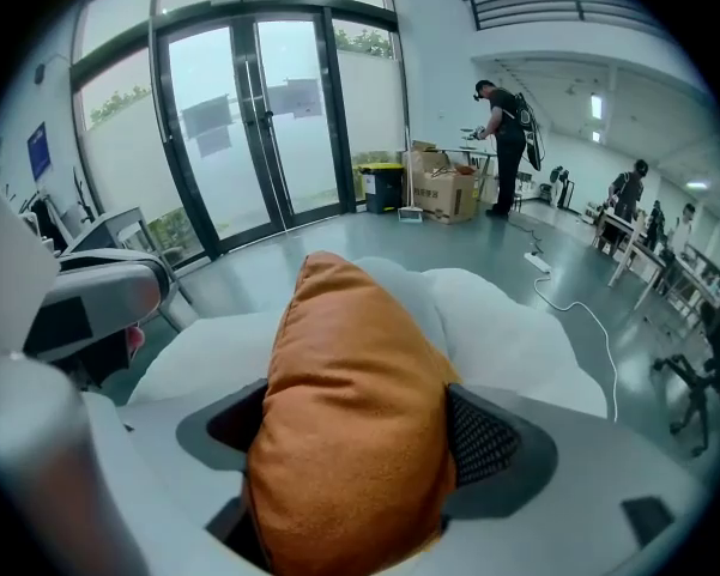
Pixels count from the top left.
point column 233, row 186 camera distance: 139.1 centimeters
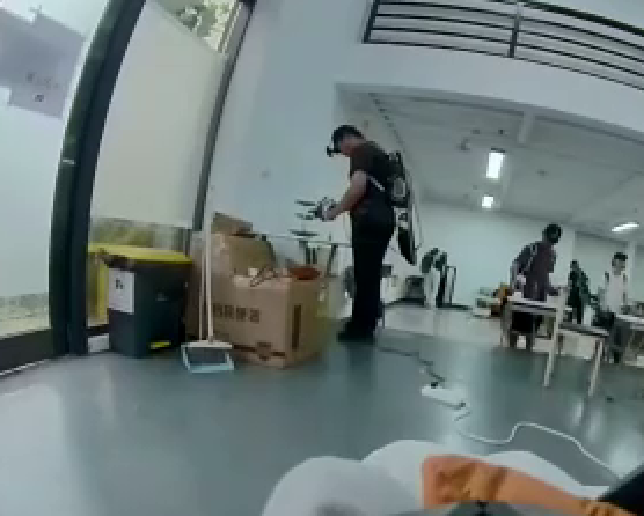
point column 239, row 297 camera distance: 202.6 centimeters
